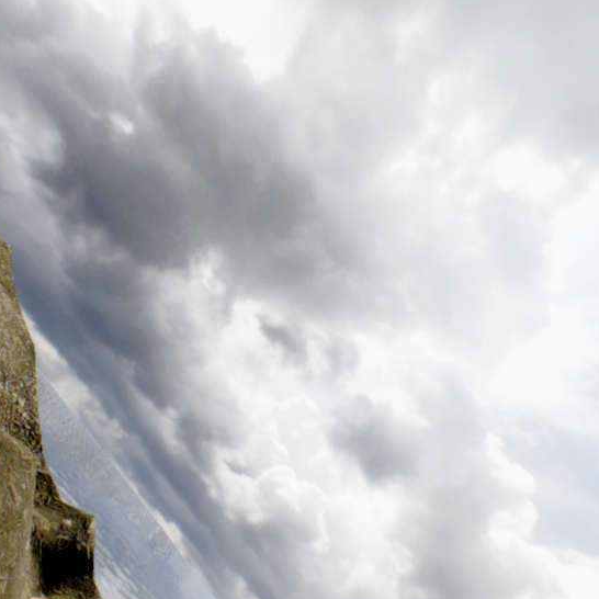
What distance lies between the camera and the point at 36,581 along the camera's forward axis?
30.1m

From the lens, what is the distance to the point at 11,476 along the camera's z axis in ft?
68.6

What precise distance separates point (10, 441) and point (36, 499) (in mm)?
22016

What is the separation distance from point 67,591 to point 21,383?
2669 cm

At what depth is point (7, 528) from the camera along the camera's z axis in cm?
1966

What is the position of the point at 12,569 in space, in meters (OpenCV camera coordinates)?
(-15.33, 14.51, 19.44)

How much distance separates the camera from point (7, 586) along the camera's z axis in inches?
743

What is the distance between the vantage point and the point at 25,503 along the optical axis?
21.4 meters

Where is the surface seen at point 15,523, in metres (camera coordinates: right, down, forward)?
(-15.85, 12.58, 20.28)

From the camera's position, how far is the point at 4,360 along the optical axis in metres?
45.0

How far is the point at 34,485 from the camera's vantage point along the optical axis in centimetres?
2284

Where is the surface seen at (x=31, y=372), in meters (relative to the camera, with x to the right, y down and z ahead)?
(-37.83, 10.27, 50.77)

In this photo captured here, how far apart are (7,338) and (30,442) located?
47.0 feet

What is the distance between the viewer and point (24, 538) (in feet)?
69.9

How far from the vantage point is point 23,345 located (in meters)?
52.3

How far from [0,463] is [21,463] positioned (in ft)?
5.18
